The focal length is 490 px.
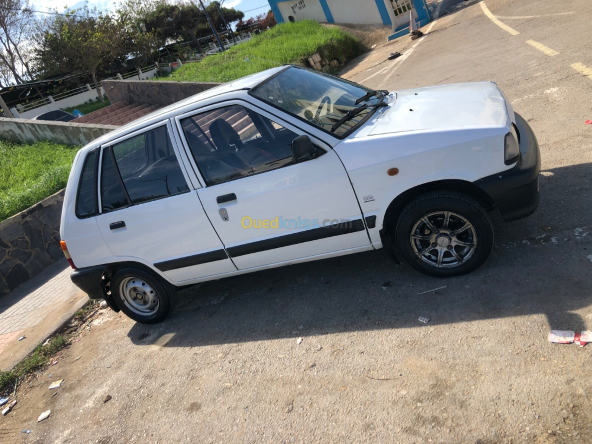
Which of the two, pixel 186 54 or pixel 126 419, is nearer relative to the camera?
pixel 126 419

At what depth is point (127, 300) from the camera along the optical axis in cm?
520

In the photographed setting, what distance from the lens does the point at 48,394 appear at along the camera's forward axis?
15.7 ft

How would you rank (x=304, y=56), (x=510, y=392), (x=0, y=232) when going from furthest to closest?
1. (x=304, y=56)
2. (x=0, y=232)
3. (x=510, y=392)

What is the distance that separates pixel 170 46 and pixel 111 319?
173 ft

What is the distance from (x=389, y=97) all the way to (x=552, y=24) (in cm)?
908

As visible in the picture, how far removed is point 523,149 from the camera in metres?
3.77

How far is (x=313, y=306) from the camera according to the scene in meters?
4.46

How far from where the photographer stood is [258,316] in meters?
4.68

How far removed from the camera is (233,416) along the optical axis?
3532 millimetres

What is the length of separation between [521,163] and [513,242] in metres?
0.86

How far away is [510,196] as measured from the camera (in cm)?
360

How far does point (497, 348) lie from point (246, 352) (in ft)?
6.69

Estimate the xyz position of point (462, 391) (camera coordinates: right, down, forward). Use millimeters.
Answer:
(1014, 1031, 2968)

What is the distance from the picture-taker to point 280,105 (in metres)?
4.11

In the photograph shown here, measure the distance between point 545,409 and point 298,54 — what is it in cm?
1827

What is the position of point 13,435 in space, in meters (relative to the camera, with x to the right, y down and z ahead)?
(-2.51, 1.90, 4.33)

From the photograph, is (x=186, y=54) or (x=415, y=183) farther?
(x=186, y=54)

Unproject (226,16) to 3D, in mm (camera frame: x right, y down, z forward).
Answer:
(-9536, -28377, 67300)

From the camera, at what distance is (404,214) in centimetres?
380

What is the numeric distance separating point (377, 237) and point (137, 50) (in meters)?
46.0

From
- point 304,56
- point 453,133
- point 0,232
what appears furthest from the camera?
point 304,56
